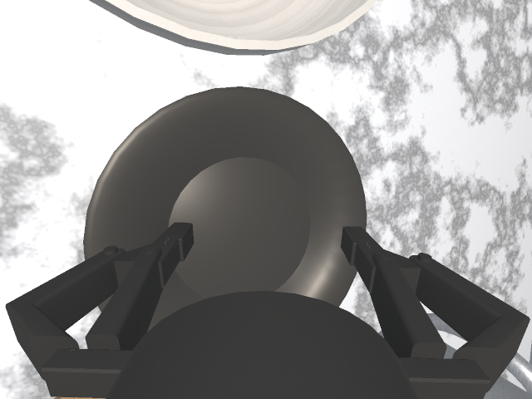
left/right shift for the plate seen at 235,196 ... 0.018 m to the left
left/right shift for the spot at 322,168 ... 0.032 m to the right
left/right shift for the spot at 297,135 ... 0.016 m to the right
left/right shift for the spot at 302,93 ... 0.020 m to the right
Image vertical correction to aim the fingers at the plate seen at 235,196 ... Up
